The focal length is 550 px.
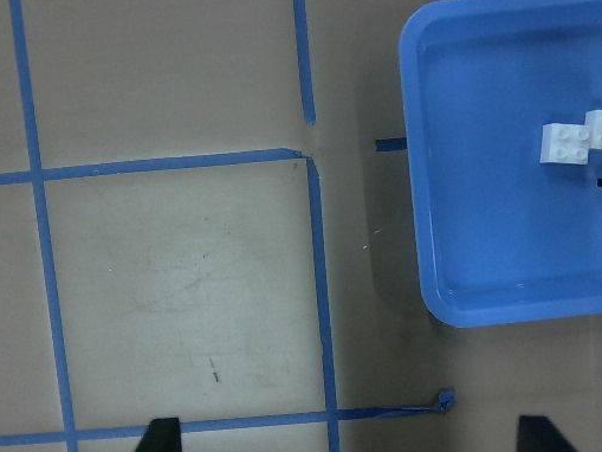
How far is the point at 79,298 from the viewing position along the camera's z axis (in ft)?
1.618

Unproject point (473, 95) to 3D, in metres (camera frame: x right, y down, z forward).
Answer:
(0.148, -0.112, 0.468)

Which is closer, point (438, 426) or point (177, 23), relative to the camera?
point (177, 23)

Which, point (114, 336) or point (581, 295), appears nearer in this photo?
point (581, 295)

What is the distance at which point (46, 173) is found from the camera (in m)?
0.483

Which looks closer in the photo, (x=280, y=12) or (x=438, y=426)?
(x=280, y=12)

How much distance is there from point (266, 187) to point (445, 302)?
181 mm

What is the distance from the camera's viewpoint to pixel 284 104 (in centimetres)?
47.3

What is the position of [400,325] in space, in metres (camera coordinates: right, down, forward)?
(0.089, 0.089, 0.489)

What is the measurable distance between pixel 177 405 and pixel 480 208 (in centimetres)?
32.4

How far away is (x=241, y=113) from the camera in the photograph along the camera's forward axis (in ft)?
1.556

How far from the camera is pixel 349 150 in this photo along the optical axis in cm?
47.5

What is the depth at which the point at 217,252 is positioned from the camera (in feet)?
1.597

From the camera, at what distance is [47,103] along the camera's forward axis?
47.7cm

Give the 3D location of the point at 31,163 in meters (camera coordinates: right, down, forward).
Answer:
(-0.235, -0.054, 0.482)

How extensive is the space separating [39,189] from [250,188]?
18.5 cm

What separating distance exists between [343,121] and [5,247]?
319 mm

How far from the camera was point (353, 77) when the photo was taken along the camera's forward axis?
469mm

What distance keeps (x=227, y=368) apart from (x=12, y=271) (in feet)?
0.690

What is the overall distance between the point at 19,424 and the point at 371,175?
393mm

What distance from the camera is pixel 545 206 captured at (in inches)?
18.75
